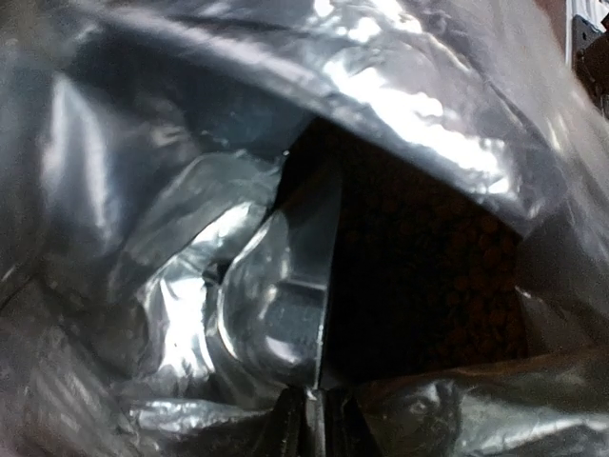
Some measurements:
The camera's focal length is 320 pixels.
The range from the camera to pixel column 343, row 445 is six centimetres.
